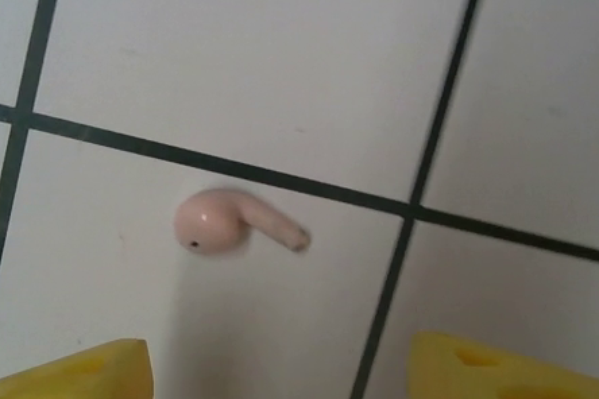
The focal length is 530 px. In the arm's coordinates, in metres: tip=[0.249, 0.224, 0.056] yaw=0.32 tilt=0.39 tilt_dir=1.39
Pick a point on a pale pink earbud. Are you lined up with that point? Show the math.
Pale pink earbud: pixel (213, 221)
Going straight down, the gripper lands at: (241, 281)
Gap right in the picture ≈ -0.007 m
Gap up in the picture ≈ 0.017 m
Picture right, in the arm's axes = (cos(yaw), sin(yaw)) = (cos(0.32), sin(0.32)) = (0.949, 0.315)
Picture up, in the arm's axes = (-sin(yaw), cos(yaw)) = (-0.315, 0.949)
Move = gap right × picture right + gap up × picture up = -0.007 × (0.949, 0.315) + 0.017 × (-0.315, 0.949) = (-0.012, 0.014) m
Target = tip + move = (0.249, 0.224) + (-0.012, 0.014) = (0.237, 0.238) m
Length of the move = √((-0.012)² + 0.014²) = 0.018 m
Lined up (within 0.02 m)? 0.018 < 0.02, so yes
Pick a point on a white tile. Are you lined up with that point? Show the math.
White tile: pixel (255, 333)
Going straight down, the gripper lands at: (241, 281)
Gap right in the picture ≈ 0.004 m
Gap up in the picture ≈ -0.015 m
Picture right, in the arm's axes = (cos(yaw), sin(yaw)) = (cos(0.32), sin(0.32)) = (0.949, 0.315)
Picture up, in the arm's axes = (-sin(yaw), cos(yaw)) = (-0.315, 0.949)
Move = gap right × picture right + gap up × picture up = 0.004 × (0.949, 0.315) + (-0.015) × (-0.315, 0.949) = (0.009, -0.013) m
Target = tip + move = (0.249, 0.224) + (0.009, -0.013) = (0.258, 0.211) m
Length of the move = √(0.009² + (-0.013)²) = 0.016 m
Lined up (within 0.02 m)? 0.016 < 0.02, so yes
